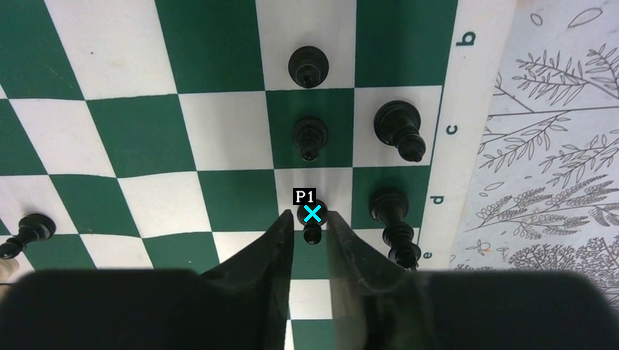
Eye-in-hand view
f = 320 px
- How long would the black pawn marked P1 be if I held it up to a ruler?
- 2 centimetres
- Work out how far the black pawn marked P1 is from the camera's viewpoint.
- 15 centimetres
